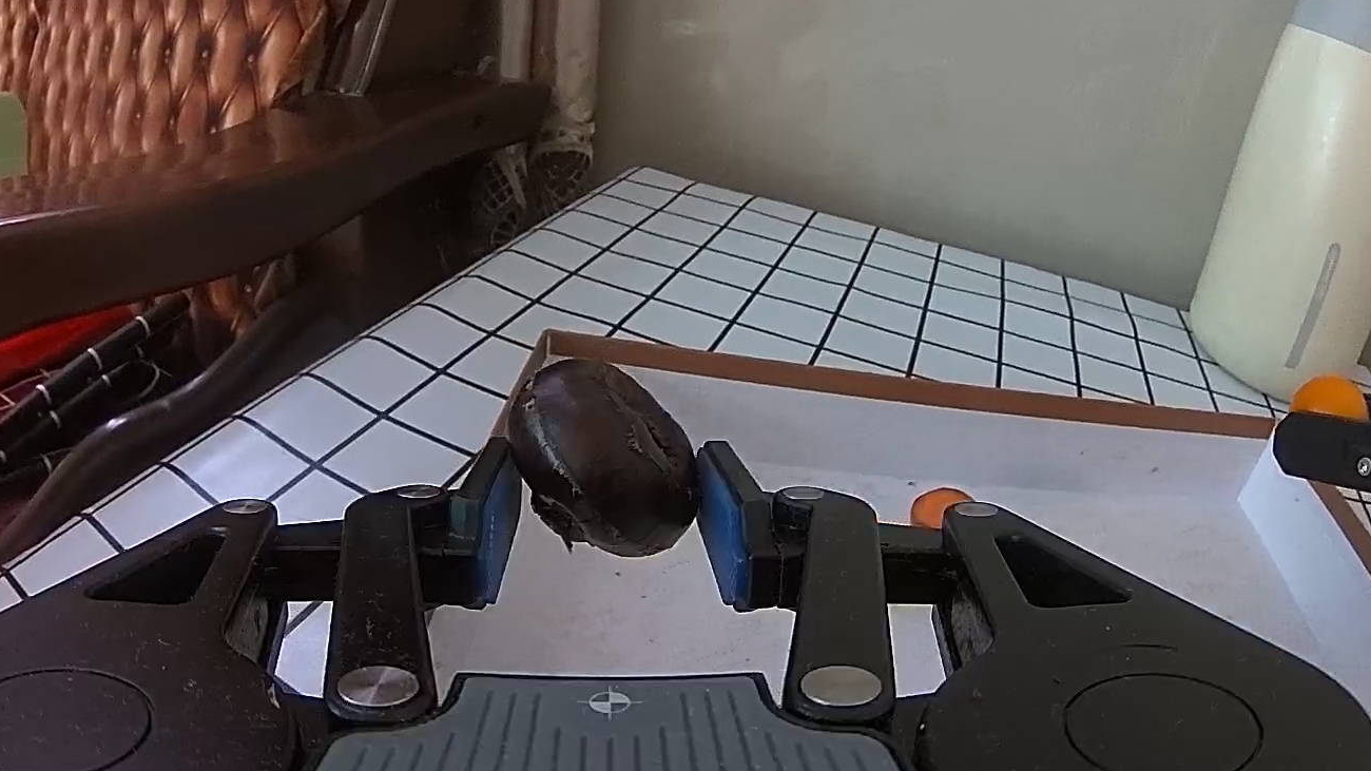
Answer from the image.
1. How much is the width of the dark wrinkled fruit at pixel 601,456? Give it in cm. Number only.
3.9
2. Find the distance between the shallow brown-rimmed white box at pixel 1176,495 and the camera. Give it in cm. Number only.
26.9
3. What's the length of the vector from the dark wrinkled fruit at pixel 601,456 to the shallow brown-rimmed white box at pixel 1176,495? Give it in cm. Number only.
29.1
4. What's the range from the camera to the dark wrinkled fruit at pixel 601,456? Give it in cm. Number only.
13.0
